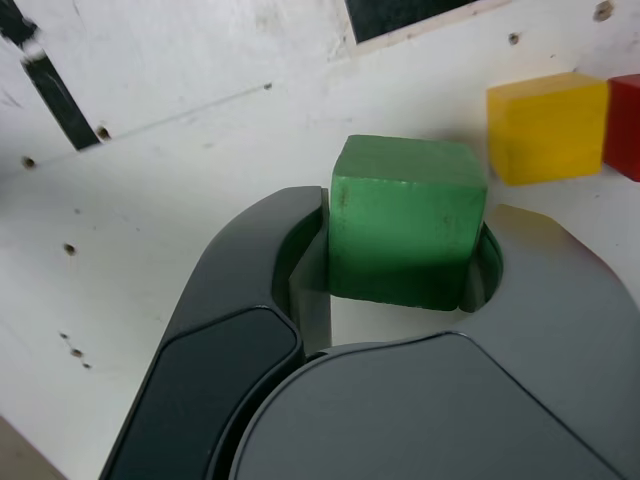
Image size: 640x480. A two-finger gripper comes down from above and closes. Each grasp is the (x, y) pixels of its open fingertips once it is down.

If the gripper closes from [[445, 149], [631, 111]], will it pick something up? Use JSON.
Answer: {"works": false, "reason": "blocked"}

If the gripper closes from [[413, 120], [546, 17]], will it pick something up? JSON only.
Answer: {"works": false, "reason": "slips"}

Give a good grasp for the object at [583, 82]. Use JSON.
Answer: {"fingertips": [[520, 195], [547, 36]]}

